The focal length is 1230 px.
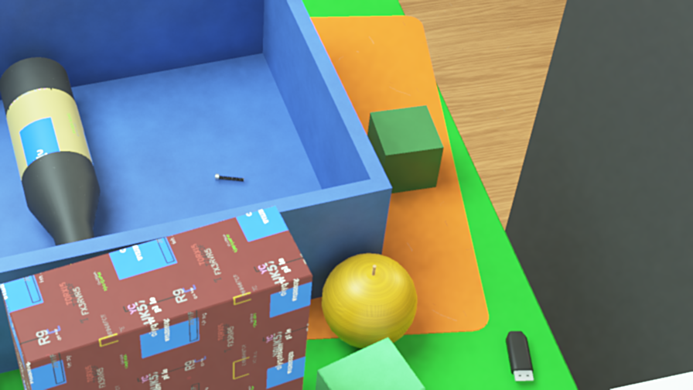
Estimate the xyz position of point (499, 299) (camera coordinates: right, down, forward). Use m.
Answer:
(0.126, 0.086, 1.016)

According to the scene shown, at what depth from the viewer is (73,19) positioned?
1077 mm

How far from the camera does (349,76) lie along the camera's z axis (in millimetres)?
1175

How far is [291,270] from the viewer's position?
2.498ft

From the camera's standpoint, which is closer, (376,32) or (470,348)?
(470,348)

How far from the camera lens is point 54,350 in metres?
0.711

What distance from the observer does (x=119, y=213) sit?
3.416 feet

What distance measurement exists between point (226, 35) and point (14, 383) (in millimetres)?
390

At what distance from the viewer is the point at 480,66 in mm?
2302

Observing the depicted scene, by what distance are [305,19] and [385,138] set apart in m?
0.121

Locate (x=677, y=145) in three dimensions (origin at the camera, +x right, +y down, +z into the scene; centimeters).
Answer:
(32.3, -4.9, 120.4)

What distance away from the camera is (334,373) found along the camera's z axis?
913 mm

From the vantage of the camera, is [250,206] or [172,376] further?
[250,206]

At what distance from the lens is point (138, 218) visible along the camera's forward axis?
1.039 m

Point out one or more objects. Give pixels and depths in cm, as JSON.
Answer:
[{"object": "bottle", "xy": [50, 148], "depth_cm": 100.3}, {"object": "cube", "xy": [407, 147], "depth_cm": 104.9}, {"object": "plug", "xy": [519, 357], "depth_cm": 96.9}]

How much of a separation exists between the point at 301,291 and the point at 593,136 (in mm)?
698

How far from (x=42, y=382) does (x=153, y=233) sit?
18.2 cm

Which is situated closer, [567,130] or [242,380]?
[242,380]
